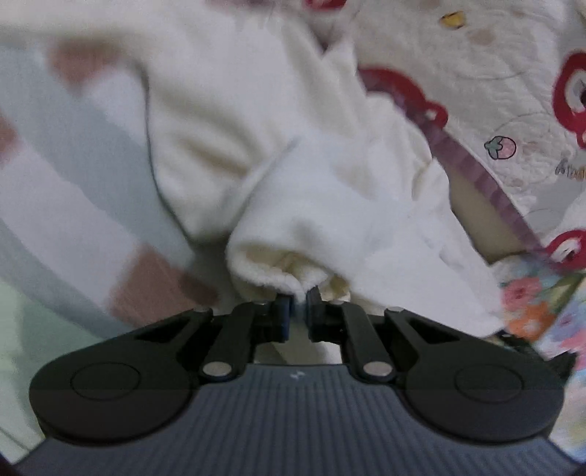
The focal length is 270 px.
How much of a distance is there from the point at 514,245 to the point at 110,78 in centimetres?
92.3

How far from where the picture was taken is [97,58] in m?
0.176

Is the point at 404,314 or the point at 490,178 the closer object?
the point at 404,314

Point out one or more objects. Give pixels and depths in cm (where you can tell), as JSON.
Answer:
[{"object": "quilted blanket", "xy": [487, 84], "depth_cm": 36.7}, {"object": "white garment", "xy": [278, 153]}, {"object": "floral cloth", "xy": [542, 304]}]

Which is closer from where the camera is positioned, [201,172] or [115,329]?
[115,329]

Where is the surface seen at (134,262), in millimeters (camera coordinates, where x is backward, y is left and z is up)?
(-164, 109, -23)

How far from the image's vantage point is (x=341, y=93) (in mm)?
314

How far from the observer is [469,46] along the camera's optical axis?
33.1 cm

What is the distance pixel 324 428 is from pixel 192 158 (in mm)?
211

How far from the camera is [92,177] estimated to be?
15.6cm

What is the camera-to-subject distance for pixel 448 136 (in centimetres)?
47.8

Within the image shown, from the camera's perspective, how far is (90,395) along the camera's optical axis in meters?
0.041

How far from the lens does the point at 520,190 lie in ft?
1.610

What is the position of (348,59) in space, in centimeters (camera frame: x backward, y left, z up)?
(-34.9, -8.0, 25.4)

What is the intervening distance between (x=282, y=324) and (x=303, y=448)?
61mm

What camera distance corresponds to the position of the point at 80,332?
123 mm

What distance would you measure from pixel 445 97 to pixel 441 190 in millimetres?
184

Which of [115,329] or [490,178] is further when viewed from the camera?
[490,178]
